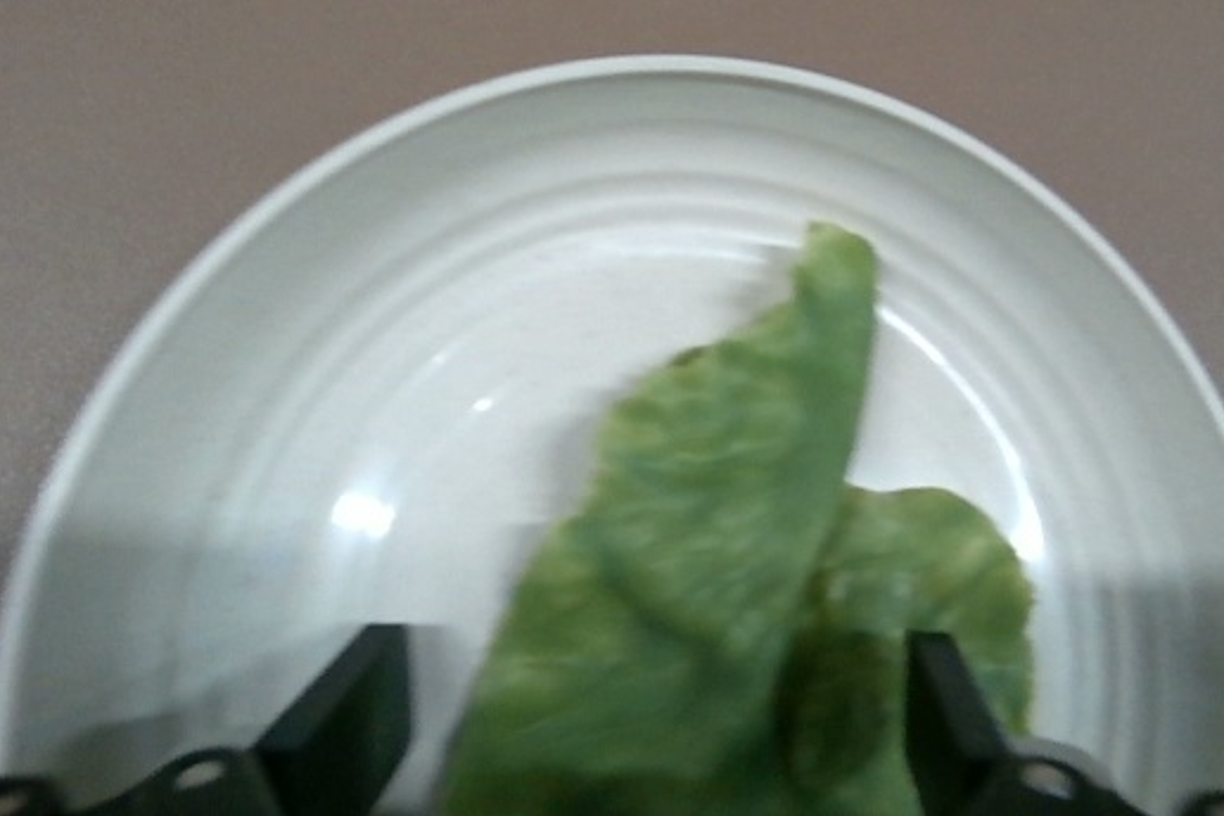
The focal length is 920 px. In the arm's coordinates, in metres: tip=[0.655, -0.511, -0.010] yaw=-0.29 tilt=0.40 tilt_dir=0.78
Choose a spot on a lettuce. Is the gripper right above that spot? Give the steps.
Lettuce: pixel (748, 646)
Spot straight below the gripper: (661, 682)
Error right in the picture ~ 0.010 m
Error up in the picture ~ 0.007 m
Picture right, in the arm's axes = (cos(yaw), sin(yaw)) = (cos(-0.29), sin(-0.29)) = (0.958, -0.286)
Picture up, in the arm's axes = (-sin(yaw), cos(yaw)) = (0.286, 0.958)
Move = error right * picture right + error up * picture up = 0.010 * (0.958, -0.286) + 0.007 * (0.286, 0.958) = (0.012, 0.004) m
New position = tip + move = (0.655, -0.511) + (0.012, 0.004) = (0.667, -0.507) m
Length of the move = sqrt(0.012**2 + 0.004**2) = 0.013 m
Lined up (within 0.02 m)? 0.013 < 0.02, so yes
